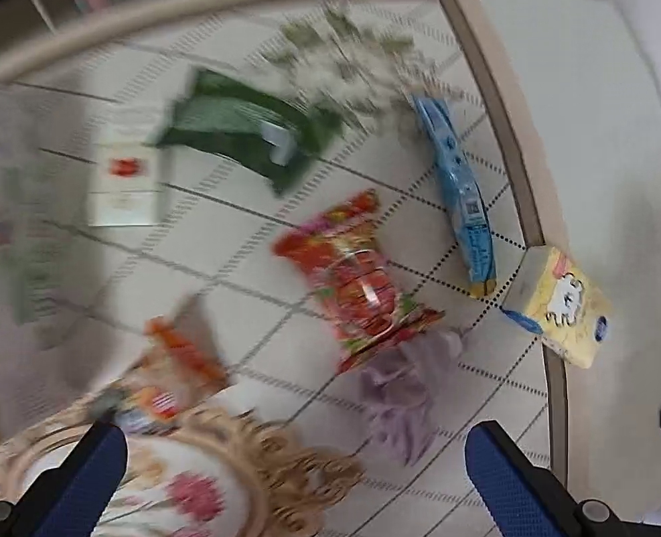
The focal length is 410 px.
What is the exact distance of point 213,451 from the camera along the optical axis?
0.904 feet

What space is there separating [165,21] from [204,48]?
52 mm

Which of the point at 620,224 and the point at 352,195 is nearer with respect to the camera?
the point at 352,195

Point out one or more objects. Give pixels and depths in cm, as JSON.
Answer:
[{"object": "small orange packet", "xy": [172, 366], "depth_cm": 24.0}, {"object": "red snack bag", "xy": [355, 279], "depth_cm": 27.3}, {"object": "white card", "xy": [124, 181], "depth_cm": 27.6}, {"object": "yellow tissue pack", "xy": [560, 307], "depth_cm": 28.1}, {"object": "patterned tablecloth", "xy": [398, 524], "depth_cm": 29.4}, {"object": "purple cloth", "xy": [395, 390], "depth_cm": 26.5}]

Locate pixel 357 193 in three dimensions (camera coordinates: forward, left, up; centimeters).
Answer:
(30.5, -2.0, 5.7)

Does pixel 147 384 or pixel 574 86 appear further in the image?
pixel 574 86

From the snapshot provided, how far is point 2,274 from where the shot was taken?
0.191 m

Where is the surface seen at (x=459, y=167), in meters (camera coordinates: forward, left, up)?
(0.297, -0.098, 0.077)

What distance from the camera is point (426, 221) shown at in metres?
0.312

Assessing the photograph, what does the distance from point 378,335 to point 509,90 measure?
26.0 cm

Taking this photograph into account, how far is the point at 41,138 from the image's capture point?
0.889ft

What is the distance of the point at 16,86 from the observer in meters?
0.269

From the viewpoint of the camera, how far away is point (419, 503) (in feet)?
0.979

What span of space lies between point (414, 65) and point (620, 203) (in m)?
0.252

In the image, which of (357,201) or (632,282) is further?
(632,282)

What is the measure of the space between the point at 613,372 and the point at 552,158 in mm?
219

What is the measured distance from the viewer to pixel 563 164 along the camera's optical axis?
0.338 metres

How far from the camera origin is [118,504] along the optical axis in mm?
259
